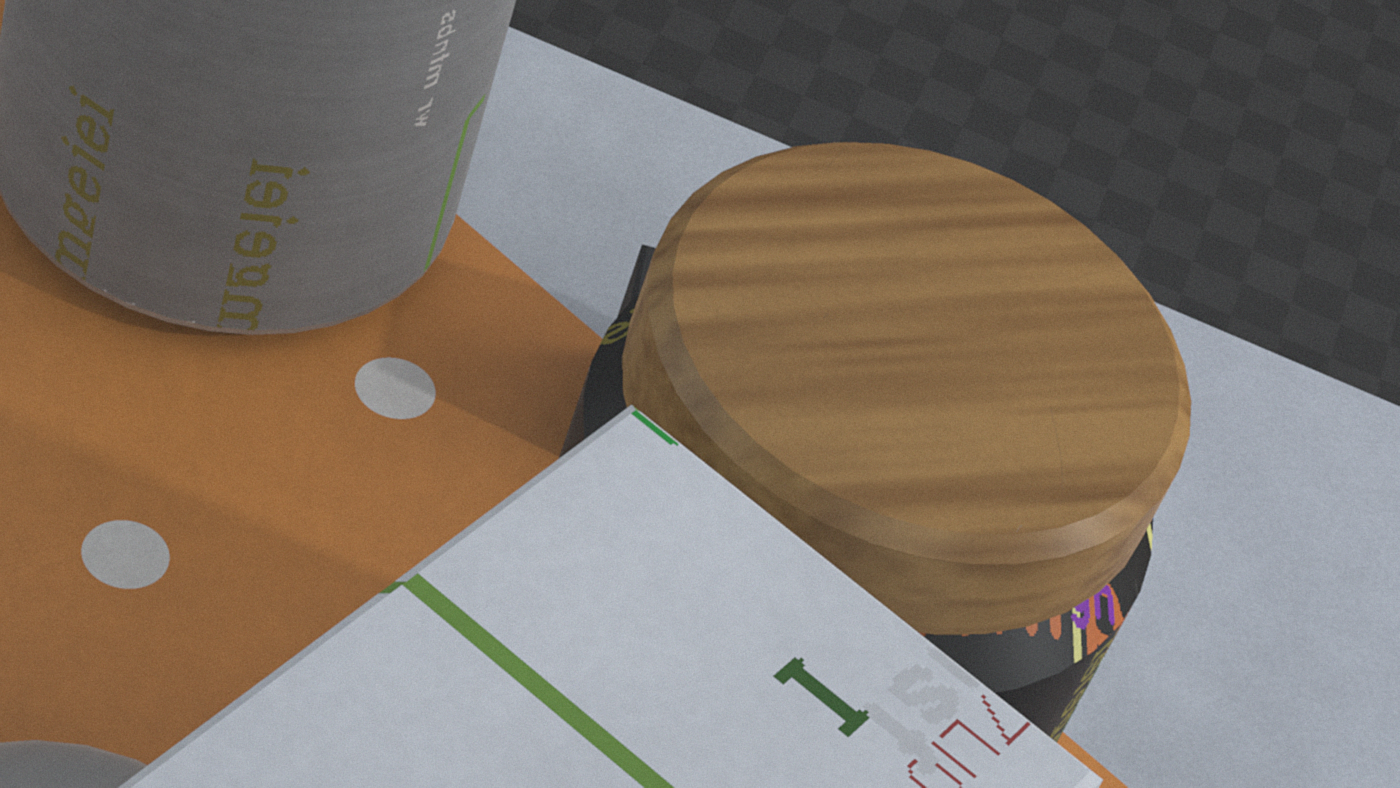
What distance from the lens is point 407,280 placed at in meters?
0.459

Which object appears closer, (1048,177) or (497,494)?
(497,494)

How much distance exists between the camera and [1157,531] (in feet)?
1.552

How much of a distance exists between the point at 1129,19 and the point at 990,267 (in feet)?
4.228

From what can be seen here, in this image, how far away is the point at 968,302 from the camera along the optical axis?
336mm

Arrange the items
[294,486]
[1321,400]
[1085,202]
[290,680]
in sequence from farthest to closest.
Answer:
[1085,202] > [1321,400] > [294,486] > [290,680]

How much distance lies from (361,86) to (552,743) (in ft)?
0.769

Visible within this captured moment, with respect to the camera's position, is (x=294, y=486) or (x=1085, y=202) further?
(x=1085, y=202)

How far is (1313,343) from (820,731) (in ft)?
4.297

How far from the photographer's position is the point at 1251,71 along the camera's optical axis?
1.603 metres

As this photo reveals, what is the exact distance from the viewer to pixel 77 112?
42.8cm

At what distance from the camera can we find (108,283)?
1.459 feet

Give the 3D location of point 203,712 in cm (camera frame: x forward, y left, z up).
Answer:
(41.0, 6.1, -3.9)

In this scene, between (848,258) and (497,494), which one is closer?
(848,258)

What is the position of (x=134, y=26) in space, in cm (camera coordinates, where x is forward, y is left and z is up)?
(41.3, 7.0, 4.6)

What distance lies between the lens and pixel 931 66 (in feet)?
5.067

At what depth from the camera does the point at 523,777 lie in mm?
192

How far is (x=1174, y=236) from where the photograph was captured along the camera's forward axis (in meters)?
1.507

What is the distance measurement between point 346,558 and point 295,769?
245 millimetres

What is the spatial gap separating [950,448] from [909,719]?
120 mm

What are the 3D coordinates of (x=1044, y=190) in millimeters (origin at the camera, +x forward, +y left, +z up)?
(1506, -156, 92)

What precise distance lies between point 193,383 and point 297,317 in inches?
0.65

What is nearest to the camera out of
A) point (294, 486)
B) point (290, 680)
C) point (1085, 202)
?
point (290, 680)
